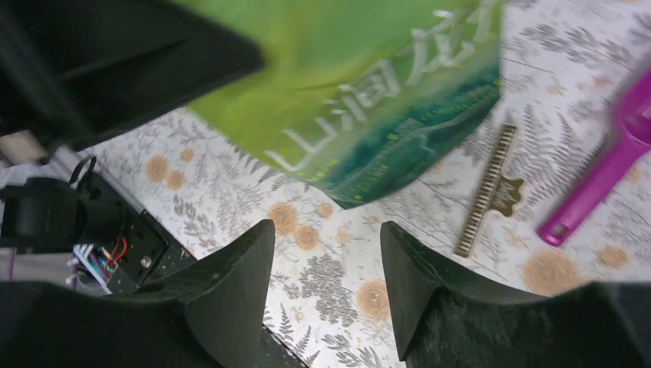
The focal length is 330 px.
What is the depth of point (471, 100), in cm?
23.9
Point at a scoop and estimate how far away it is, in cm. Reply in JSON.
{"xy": [631, 129], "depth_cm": 28.0}
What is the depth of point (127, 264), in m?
0.462
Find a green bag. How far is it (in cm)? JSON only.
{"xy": [374, 91], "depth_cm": 19.6}
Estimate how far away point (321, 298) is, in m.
0.381
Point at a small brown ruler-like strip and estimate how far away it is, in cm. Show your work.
Location: (484, 202)
Endpoints: (478, 187), (516, 202)
Apparent size = √((516 - 478)² + (202 - 187)²) = 41 px
True size ≈ 3.9 cm
Depth = focal length × true size / apparent size = 330 × 3.9 / 41 = 31.4 cm
